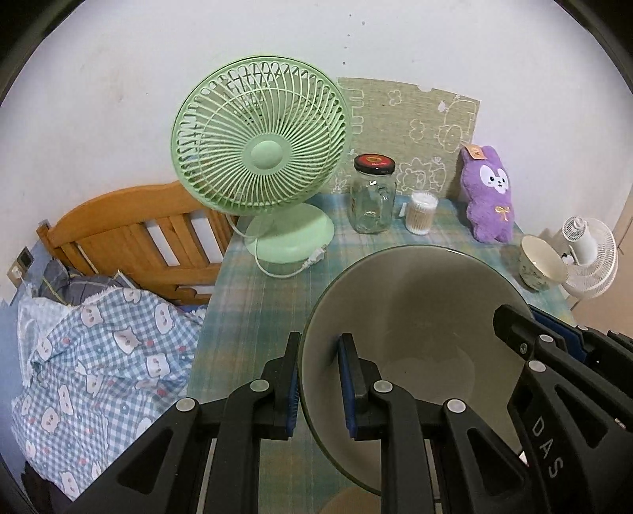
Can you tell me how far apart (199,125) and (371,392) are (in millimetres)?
276

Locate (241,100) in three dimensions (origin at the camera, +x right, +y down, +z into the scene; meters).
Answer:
(-0.080, -0.180, 0.192)

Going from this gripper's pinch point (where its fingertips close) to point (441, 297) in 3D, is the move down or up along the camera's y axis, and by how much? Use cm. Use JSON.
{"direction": "up", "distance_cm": 2.2}

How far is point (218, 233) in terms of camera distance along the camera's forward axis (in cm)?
56.5

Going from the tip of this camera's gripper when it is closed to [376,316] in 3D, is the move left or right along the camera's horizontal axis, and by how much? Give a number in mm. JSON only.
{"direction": "right", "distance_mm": 33}

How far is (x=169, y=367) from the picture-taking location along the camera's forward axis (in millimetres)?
504

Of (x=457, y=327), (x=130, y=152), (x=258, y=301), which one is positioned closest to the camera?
(x=457, y=327)

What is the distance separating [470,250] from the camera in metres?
0.423

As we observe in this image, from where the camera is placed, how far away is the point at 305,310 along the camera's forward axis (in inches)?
13.82

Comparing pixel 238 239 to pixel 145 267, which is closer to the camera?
pixel 238 239

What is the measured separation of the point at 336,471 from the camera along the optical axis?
20.2 centimetres

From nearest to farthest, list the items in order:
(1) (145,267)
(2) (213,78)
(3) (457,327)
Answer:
(3) (457,327) → (2) (213,78) → (1) (145,267)

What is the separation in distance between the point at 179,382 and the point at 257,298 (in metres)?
0.352

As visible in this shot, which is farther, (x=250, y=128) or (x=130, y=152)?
(x=130, y=152)

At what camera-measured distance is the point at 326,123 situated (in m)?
0.235

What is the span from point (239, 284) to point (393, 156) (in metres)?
0.410

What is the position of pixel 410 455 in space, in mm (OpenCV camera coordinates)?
(23, 46, 46)

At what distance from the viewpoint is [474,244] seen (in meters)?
0.434

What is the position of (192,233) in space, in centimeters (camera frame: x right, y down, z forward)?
(-34.0, -11.4, 58.6)

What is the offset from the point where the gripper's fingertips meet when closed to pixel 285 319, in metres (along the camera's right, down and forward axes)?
(-0.049, 0.027, 0.212)

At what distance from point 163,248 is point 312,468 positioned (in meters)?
0.699

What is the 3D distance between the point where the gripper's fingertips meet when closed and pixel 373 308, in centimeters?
3.5

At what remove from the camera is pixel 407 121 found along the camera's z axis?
404 mm

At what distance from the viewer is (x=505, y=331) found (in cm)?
10.4

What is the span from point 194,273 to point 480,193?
2.629 ft

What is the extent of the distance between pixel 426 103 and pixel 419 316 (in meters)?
0.467

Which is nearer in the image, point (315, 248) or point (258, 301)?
point (258, 301)
